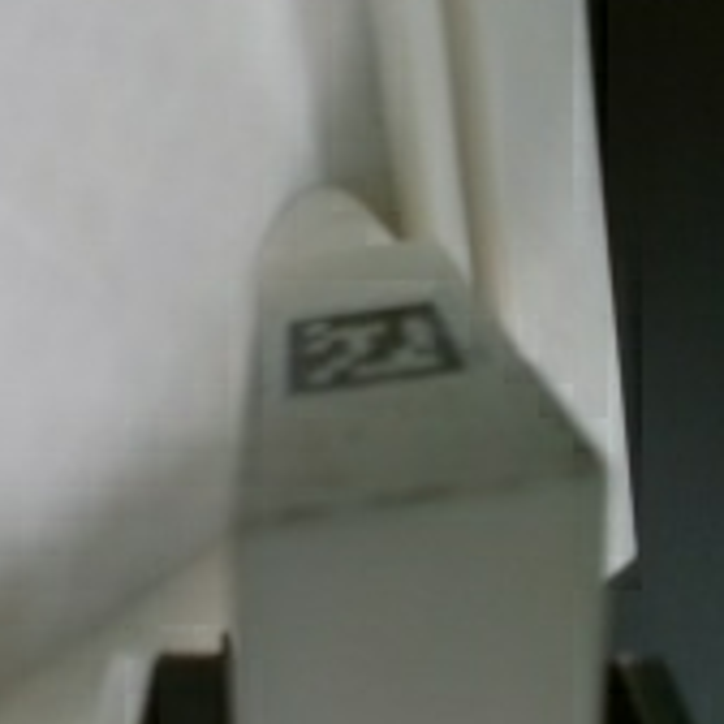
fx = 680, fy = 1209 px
Question: How far from the spot at 713,364 is the spot at 92,428? (Unit: centimeters) Tell me briefly.
Answer: approx 15cm

Question: Would you say the spot at 92,428 or the spot at 713,364 is farther from the camera? Tell me briefly.
Answer: The spot at 713,364 is further away.

Question: The spot at 273,230 is how far from the camera? (Unit: centimeters) Tell me briefly.
Answer: I'd estimate 14cm.

Question: What's the distance between the spot at 476,183 and the spot at 273,230? (Unit: centimeters) Tell me briefly.
Answer: Close to 4cm.

